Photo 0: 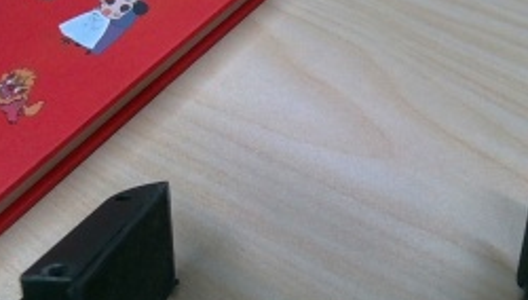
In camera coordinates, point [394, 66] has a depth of 13.2 centimeters.
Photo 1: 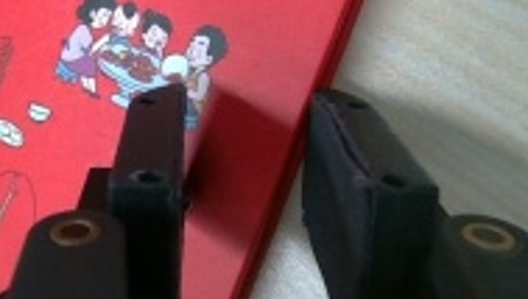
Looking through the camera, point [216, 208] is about 9.9 centimeters away.
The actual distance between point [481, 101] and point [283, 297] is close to 5.0 centimeters.
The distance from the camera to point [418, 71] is 11.0 centimeters.
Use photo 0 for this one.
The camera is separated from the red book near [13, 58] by 12.7 centimeters.
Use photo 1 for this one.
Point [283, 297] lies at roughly 11.9 centimeters from the camera.
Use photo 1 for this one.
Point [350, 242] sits 7.5 centimeters from the camera.
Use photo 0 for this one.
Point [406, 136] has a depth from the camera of 11.9 centimeters.
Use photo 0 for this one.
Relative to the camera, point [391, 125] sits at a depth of 12.1 centimeters.
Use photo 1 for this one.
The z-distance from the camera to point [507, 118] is 10.5 centimeters.
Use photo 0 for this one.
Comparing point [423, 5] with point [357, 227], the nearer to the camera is point [357, 227].
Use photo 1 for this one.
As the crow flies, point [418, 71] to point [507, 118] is 1.6 centimeters.
